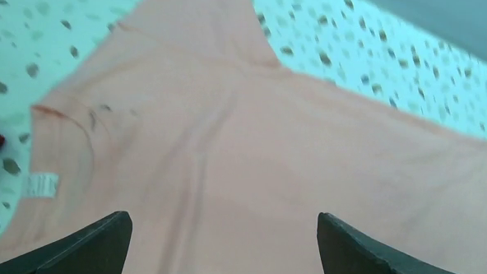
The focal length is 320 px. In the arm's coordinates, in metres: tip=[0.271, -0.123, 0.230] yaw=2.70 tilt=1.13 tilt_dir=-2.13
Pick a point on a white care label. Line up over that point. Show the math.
White care label: at (40, 184)
Spot straight below the gripper: (180, 243)
Error right in the image: about -0.148 m
Error up in the image: about 0.056 m
Image right, in the arm's axes = (cos(yaw), sin(yaw)) = (cos(2.70), sin(2.70)) = (-0.904, 0.427)
Image up, in the arm's axes = (-sin(yaw), cos(yaw)) = (-0.427, -0.904)
Move = error right * image right + error up * image up = -0.148 * (-0.904, 0.427) + 0.056 * (-0.427, -0.904) = (0.110, -0.114) m
New position = tip + move = (0.271, -0.123) + (0.110, -0.114) = (0.381, -0.237) m
Distance to move = sqrt(0.110^2 + (-0.114)^2) = 0.158 m
Lined up before the move (within 0.02 m)? 0.158 >= 0.02, so no
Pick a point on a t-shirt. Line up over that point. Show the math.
T-shirt: at (183, 128)
Spot straight below the gripper: (180, 243)
Error right in the image: about -0.004 m
Error up in the image: about 0.135 m
Image right, in the arm's axes = (cos(yaw), sin(yaw)) = (cos(2.70), sin(2.70)) = (-0.904, 0.427)
Image up, in the arm's axes = (-sin(yaw), cos(yaw)) = (-0.427, -0.904)
Move = error right * image right + error up * image up = -0.004 * (-0.904, 0.427) + 0.135 * (-0.427, -0.904) = (-0.054, -0.124) m
New position = tip + move = (0.271, -0.123) + (-0.054, -0.124) = (0.217, -0.247) m
Distance to move = sqrt((-0.054)^2 + (-0.124)^2) = 0.135 m
Lined up before the move (within 0.02 m)? 0.135 >= 0.02, so no
